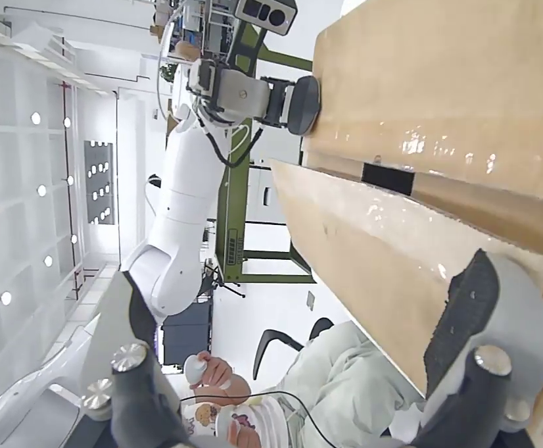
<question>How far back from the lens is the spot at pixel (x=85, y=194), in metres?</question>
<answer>approx. 7.08m</answer>
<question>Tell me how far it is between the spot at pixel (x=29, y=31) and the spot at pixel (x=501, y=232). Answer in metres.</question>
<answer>approx. 7.07m</answer>
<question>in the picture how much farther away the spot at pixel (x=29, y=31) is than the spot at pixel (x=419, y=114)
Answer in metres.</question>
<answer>approx. 5.08m</answer>
